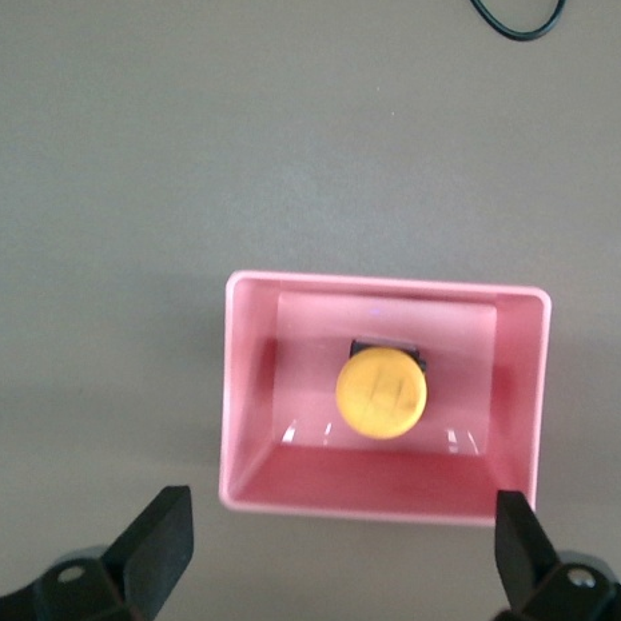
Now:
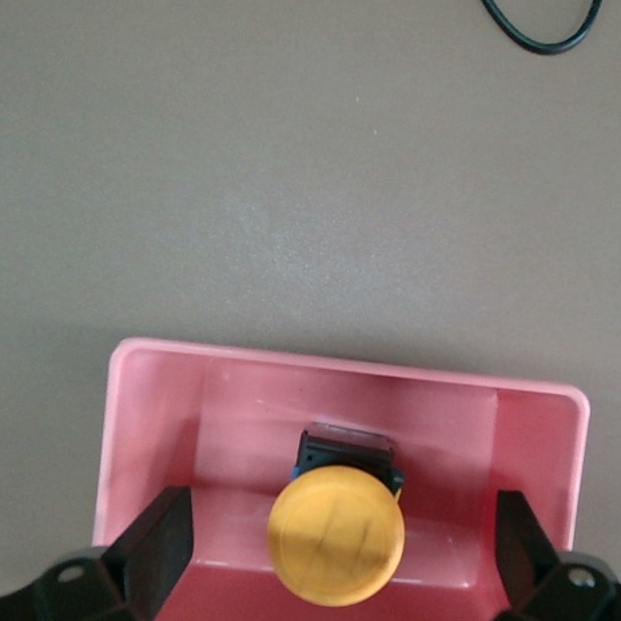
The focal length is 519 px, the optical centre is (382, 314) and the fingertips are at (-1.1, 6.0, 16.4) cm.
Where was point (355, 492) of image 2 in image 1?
[392, 362]
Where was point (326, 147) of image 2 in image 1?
[356, 128]
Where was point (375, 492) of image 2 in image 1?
[406, 361]
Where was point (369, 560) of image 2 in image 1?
[403, 405]
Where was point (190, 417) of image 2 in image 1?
[270, 335]
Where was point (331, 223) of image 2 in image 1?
[364, 187]
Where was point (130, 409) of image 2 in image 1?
[239, 320]
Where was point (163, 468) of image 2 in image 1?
[257, 367]
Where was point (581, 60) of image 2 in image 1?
[553, 43]
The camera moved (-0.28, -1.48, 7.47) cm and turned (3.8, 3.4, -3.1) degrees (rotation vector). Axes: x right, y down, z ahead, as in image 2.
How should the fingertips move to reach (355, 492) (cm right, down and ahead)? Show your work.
Match in image 1: (392, 362)
Lens distortion: small
Corrected for the turn = (392, 362) rotated by (-3.8, -3.4, 3.1) degrees = (358, 397)
Shift in y = 397 − 492 = -95 px
Pixels from centre = 397 − 314 = 83 px
Depth = (focal length × move down − pixels from centre × move ahead) / shift = (519 × (-1.48) − 83 × 7.47) / (-95) = (-768.12 − 620.01) / (-95) = -1388.13 / (-95) = 14.6 cm
Right of the camera = (x − centre x) × depth / focal length = (355 − 382) × 14.6 / 519 = -0.8 cm
Down from the camera = (y − centre y) × depth / focal length = (492 − 314) × 14.6 / 519 = 5.0 cm
From the fingertips = (right, down, depth) − fingertips = (-0.8, 5.0, 14.6) − (-1.1, 6.0, 16.4) = (0.3, -1.0, -1.8) cm
Would closing now pinch that exact spot? maybe
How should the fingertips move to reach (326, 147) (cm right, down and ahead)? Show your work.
Match in image 1: (356, 128)
Lens distortion: small
Corrected for the turn = (356, 128) rotated by (-3.8, -3.4, 3.1) degrees = (335, 163)
Shift in y = 163 − 147 = 16 px
Pixels from centre = 163 − 314 = -151 px
Depth = (focal length × move down − pixels from centre × move ahead) / shift = (519 × (-1.48) − (-151) × 7.47) / 16 = (-768.12 − (-1127.97)) / 16 = 359.85 / 16 = 22.5 cm
Right of the camera = (x − centre x) × depth / focal length = (326 − 382) × 22.5 / 519 = -2.4 cm
Down from the camera = (y − centre y) × depth / focal length = (147 − 314) × 22.5 / 519 = -7.2 cm
From the fingertips = (right, down, depth) − fingertips = (-2.4, -7.2, 22.5) − (-1.1, 6.0, 16.4) = (-1.3, -13.2, 6.1) cm
Would closing now pinch that exact spot? no
